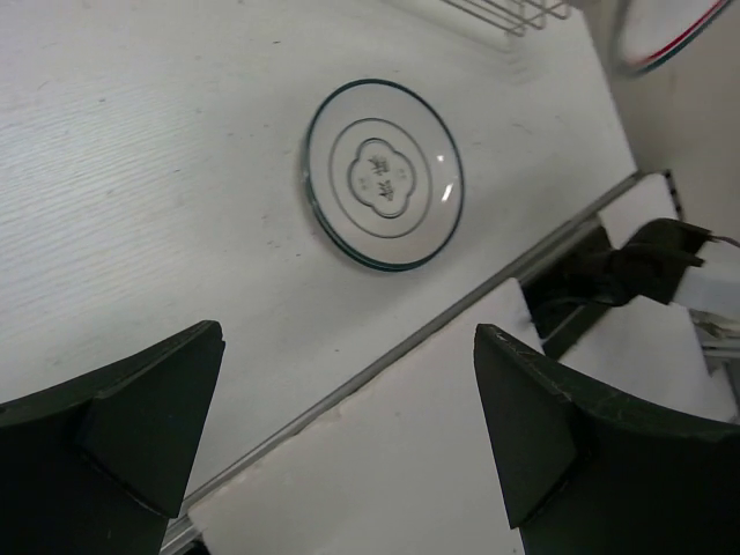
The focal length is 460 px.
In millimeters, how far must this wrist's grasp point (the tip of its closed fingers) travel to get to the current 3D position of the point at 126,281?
246

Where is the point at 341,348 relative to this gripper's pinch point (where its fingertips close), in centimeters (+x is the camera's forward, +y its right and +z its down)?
(26.6, -1.3, 4.4)

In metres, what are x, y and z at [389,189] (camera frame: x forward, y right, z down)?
(0.444, 0.027, -0.091)

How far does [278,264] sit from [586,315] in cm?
43.4

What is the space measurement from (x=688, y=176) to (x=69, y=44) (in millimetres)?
820

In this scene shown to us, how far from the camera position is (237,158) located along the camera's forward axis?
1.240ft

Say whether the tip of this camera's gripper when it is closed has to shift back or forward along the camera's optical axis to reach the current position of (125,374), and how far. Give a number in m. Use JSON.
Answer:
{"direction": "back", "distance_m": 0.052}

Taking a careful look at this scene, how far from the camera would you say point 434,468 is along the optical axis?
1.476 ft

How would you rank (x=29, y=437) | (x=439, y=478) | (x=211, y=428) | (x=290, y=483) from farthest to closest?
1. (x=439, y=478)
2. (x=290, y=483)
3. (x=211, y=428)
4. (x=29, y=437)

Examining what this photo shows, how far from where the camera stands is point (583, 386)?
0.090m

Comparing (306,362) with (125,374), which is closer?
(125,374)

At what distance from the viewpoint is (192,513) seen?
33.7 centimetres

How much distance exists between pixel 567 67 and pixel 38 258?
2.161ft

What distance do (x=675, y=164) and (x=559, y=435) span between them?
2.658 ft

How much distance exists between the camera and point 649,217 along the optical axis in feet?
2.284

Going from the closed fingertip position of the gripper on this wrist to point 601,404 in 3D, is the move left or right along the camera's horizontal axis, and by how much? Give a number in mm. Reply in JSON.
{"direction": "right", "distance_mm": 48}

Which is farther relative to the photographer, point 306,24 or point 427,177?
point 427,177

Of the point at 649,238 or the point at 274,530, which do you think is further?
the point at 649,238

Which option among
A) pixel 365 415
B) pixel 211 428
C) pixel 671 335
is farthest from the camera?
pixel 671 335

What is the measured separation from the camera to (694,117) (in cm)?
66.6

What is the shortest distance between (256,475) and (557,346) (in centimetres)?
39.8

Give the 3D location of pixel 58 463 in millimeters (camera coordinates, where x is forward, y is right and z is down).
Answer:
(71, -48, 29)

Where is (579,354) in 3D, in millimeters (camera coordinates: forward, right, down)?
(581, 281, 93)

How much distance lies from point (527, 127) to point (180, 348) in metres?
0.562

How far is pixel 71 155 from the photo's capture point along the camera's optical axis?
0.317 m

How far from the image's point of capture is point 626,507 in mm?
64

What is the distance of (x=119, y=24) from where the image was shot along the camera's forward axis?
1.112 feet
